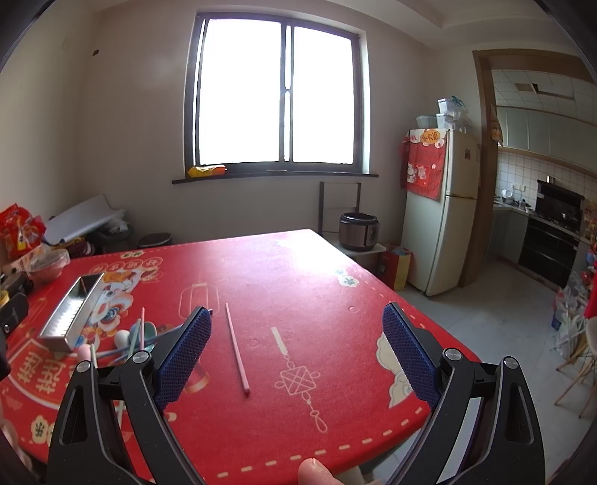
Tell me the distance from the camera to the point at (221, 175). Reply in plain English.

That's 1.38 meters.

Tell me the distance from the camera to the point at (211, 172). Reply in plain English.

That's 1.35 meters.

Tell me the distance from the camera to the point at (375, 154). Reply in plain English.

That's 1.73 meters.

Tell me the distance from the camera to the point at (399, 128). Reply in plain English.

That's 1.67 meters.

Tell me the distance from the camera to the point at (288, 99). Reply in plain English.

That's 1.45 meters.

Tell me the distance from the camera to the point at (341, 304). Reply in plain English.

That's 0.46 meters.

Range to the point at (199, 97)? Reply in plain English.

It's roughly 1.23 meters from the lens.

